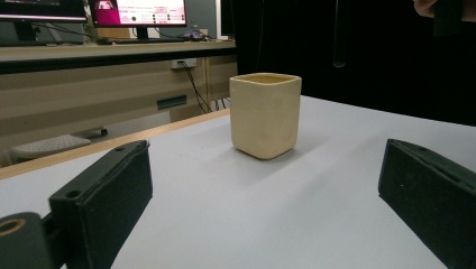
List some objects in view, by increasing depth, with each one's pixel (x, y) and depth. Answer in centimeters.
- beige ceramic cup: [265, 107]; 30.9 cm
- white power outlet: [188, 62]; 154.6 cm

